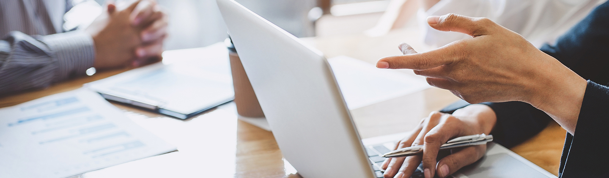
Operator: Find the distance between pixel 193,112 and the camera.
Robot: 75.5 cm
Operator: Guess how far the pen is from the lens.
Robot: 54.5 cm
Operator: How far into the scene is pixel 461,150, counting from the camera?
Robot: 55.1 cm
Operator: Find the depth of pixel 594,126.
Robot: 51.3 cm
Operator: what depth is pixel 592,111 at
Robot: 51.4 cm
